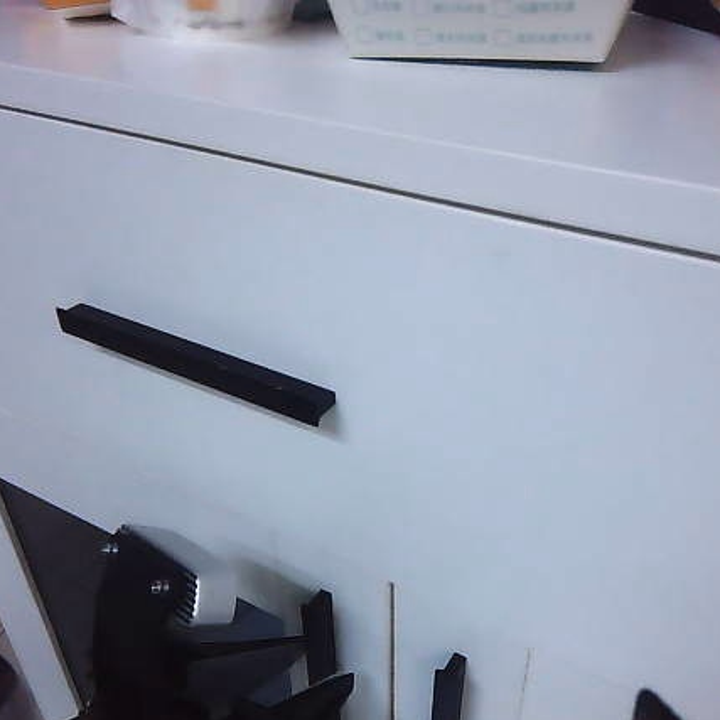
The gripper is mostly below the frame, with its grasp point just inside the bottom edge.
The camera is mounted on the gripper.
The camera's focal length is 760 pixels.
how far is the white box located at 402,29 off the gripper centerline, left or right? Answer: 0.004 metres to the right
how far is the horizontal black handle located at 223,371 off the gripper centerline, left or right? Answer: 0.070 metres to the left
How far is the horizontal black handle located at 223,371 beyond where the jaws currently end, along the gripper axis? Answer: around 0.220 metres
